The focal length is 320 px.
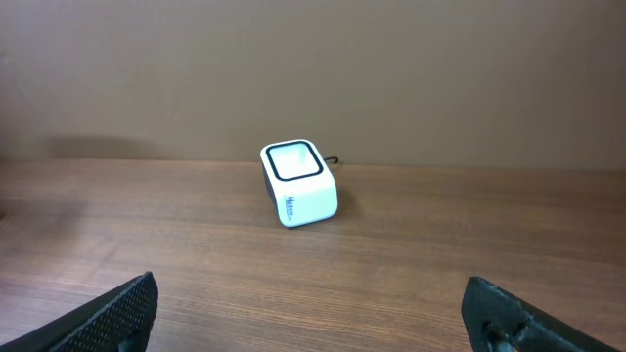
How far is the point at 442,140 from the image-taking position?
0.578 metres

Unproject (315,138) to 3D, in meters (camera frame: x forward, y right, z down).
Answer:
(0.633, 0.011, -0.074)

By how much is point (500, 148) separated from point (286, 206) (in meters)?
0.403

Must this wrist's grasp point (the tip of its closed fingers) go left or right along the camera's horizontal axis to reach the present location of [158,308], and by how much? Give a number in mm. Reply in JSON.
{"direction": "left", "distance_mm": 160}

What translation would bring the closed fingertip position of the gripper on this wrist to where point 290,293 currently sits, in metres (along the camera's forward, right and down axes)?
(0.248, -0.021, 0.093)

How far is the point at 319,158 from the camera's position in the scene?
1.605 feet

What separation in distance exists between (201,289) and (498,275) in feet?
1.084

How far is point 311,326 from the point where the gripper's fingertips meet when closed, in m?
0.236

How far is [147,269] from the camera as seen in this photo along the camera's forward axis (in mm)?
394

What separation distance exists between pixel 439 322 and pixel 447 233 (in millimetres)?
148

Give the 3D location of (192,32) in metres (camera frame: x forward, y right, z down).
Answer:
(0.592, -0.221, -0.268)

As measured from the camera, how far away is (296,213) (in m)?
0.447

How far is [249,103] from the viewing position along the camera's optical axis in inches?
24.80

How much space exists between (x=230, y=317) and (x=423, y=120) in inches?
17.71

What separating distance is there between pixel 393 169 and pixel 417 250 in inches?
9.41

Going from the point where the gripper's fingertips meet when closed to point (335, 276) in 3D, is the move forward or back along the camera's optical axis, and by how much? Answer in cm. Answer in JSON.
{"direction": "forward", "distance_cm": 26.8}

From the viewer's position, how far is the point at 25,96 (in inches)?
29.37

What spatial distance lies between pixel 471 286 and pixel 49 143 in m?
1.004

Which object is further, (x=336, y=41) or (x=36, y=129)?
(x=36, y=129)

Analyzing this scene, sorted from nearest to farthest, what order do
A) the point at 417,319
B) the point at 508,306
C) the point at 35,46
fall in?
the point at 508,306, the point at 417,319, the point at 35,46

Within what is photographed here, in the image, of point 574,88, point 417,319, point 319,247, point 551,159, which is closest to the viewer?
point 417,319

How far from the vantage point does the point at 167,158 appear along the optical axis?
0.738 meters

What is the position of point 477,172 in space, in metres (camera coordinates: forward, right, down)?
(0.568, 0.302, -0.005)

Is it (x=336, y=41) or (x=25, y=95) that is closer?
(x=336, y=41)

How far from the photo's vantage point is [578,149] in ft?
1.754

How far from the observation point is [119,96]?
2.262 ft
